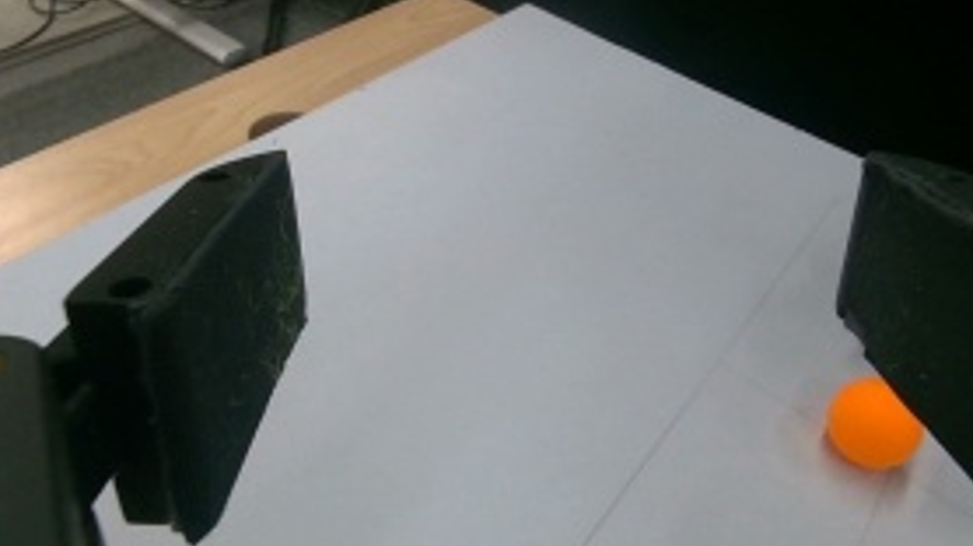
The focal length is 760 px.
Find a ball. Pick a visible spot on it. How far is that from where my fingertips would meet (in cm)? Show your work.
Where the fingertips would meet: at (557, 233), depth: about 10.8 cm
Ball: at (873, 425), depth: about 32.9 cm
Ahead = object depth - fingertip depth = 32.9 - 10.8 = 22.1 cm
Right of the fingertips: about 14.7 cm
Down from the fingertips: about 7.3 cm
Total distance = sqrt(ahead^2 + right^2 + down^2) = sqrt(22.1^2 + 14.7^2 + 7.3^2) = 27.5 cm
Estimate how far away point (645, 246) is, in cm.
44.3
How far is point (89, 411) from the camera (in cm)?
7.2
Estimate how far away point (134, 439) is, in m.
0.08
